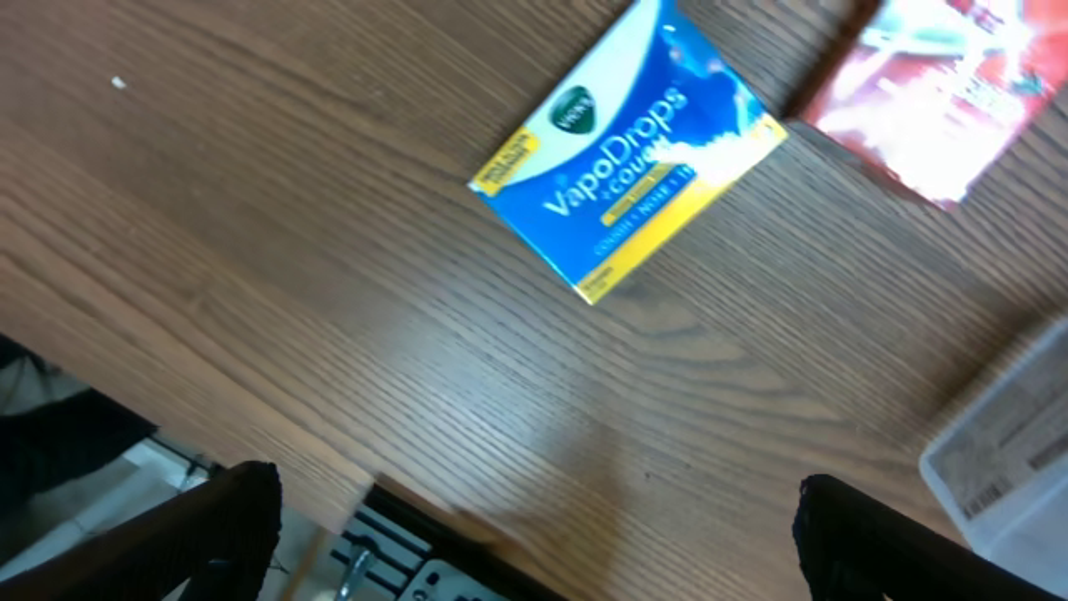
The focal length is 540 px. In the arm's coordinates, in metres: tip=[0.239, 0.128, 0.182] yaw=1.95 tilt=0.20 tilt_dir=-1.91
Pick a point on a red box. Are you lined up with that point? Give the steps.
Red box: pixel (952, 74)
Spot straight below the gripper: (589, 263)
Gap right in the picture ≈ 0.134 m
Gap up in the picture ≈ 0.081 m
Picture right, in the arm's axes = (cos(yaw), sin(yaw)) = (cos(1.95), sin(1.95)) = (-0.370, 0.929)
Picture up, in the arm's axes = (-sin(yaw), cos(yaw)) = (-0.929, -0.370)
Move = gap right × picture right + gap up × picture up = 0.134 × (-0.370, 0.929) + 0.081 × (-0.929, -0.370) = (-0.125, 0.095) m
New position = tip + move = (0.239, 0.128) + (-0.125, 0.095) = (0.114, 0.223) m
Length of the move = √((-0.125)² + 0.095²) = 0.157 m
Lined up (within 0.02 m)? 0.157 ≥ 0.02, so no
